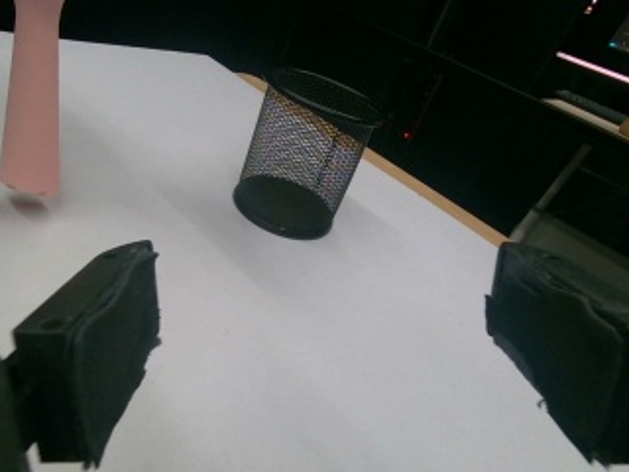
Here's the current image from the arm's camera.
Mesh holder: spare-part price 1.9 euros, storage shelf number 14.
The pink handle at pixel (32, 97) — depth? Use a full sentence.
The camera is 20.1 cm from the pink handle at pixel (32, 97).
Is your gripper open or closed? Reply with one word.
Open
What is the depth value of the cup at pixel (303, 152)? Tell me briefly.
Looks like 28.1 cm.
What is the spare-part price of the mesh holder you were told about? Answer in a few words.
1.9 euros
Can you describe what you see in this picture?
A black mesh holder stands on a white tabletop, with part of a pink object at the upper left and my two dark gripper fingers at the sides.
